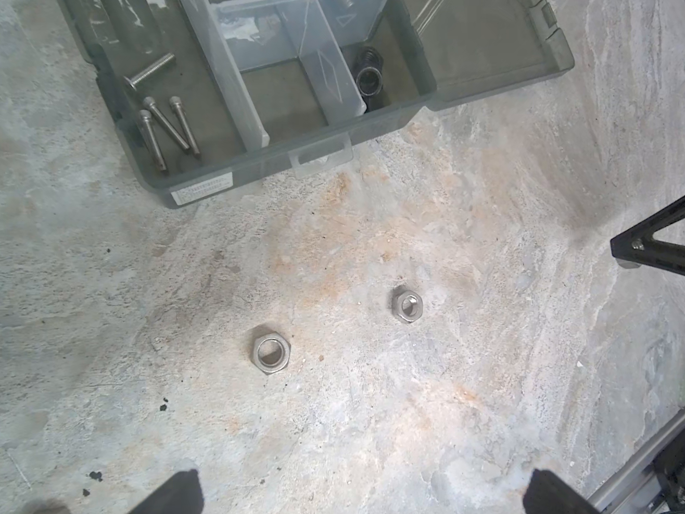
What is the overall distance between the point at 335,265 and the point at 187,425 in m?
0.135

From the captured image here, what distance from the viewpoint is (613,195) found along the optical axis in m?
0.361

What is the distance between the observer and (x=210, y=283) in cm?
23.4

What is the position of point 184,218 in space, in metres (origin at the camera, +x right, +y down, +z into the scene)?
(-0.101, -0.022, 0.237)

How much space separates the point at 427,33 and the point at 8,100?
0.301m

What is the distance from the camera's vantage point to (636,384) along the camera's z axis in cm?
32.5

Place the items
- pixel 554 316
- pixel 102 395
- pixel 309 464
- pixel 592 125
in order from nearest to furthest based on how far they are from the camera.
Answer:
1. pixel 102 395
2. pixel 309 464
3. pixel 554 316
4. pixel 592 125

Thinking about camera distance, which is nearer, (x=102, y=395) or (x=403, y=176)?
(x=102, y=395)

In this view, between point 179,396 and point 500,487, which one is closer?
point 179,396

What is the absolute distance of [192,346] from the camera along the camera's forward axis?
22.4cm

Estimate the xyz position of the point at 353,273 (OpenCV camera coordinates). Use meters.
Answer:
(0.009, 0.013, 0.262)

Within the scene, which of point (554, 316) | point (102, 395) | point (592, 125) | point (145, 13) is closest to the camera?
point (102, 395)

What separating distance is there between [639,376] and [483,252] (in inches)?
8.50

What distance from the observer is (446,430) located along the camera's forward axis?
260 mm

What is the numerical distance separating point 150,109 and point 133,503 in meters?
0.221

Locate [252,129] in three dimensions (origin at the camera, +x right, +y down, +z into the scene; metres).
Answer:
(-0.052, -0.069, 0.218)

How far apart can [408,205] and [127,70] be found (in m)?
0.207

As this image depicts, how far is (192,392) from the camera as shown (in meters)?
0.219

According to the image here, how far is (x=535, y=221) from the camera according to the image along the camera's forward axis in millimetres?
323

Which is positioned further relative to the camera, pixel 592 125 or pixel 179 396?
pixel 592 125

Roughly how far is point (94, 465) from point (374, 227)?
222mm

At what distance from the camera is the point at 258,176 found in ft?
0.795

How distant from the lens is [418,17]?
1.049 feet
